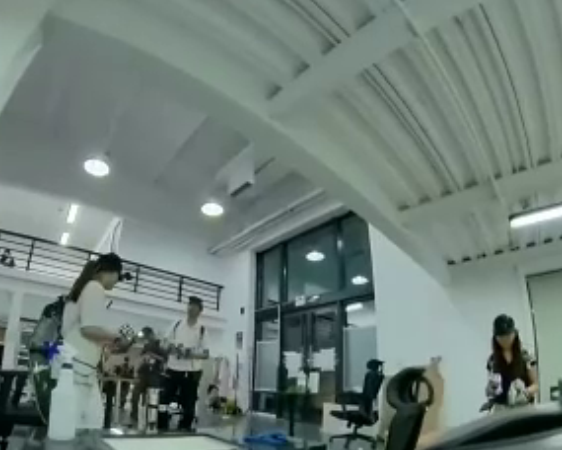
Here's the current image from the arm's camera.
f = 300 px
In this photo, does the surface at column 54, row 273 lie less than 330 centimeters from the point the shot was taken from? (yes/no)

No.

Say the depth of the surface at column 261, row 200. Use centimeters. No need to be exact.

716 centimeters.

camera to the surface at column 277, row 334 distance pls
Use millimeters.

6477 millimeters.

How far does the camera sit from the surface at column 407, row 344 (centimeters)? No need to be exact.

437 centimeters.

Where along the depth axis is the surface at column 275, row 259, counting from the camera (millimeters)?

7459 millimeters.

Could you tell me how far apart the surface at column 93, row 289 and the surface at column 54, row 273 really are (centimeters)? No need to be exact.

537 centimeters.

